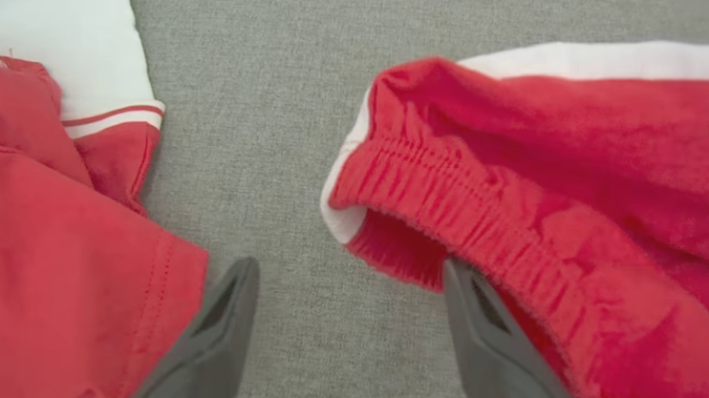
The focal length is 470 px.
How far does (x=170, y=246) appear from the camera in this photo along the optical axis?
0.156 metres

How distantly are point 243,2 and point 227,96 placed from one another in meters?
0.062

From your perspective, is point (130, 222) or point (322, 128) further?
point (322, 128)

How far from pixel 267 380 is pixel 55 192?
97 millimetres

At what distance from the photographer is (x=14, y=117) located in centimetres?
18.5

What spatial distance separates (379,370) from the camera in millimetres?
158

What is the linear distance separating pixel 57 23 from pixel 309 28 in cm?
12.3

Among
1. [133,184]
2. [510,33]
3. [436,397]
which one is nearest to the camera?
[436,397]

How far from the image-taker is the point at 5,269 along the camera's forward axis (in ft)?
0.475

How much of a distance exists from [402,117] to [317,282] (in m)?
0.083

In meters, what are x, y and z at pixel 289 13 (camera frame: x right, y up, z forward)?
(-0.033, 0.093, 0.239)

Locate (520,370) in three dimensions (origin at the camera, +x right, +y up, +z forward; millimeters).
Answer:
(26, -27, 72)

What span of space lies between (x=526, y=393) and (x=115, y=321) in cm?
11.6

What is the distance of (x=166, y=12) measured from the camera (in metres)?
0.245

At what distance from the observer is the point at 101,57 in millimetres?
220

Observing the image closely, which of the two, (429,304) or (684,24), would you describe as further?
(684,24)

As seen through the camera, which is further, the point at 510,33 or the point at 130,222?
the point at 510,33

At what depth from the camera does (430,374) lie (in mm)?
156

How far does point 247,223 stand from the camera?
0.606 feet

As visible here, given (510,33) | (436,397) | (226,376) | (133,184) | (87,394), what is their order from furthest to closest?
(510,33) > (133,184) > (436,397) > (87,394) > (226,376)

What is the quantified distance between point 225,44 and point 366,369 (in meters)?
0.166

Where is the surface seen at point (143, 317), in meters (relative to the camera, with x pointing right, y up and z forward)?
(-0.064, -0.036, 0.140)

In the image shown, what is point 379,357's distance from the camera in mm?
160
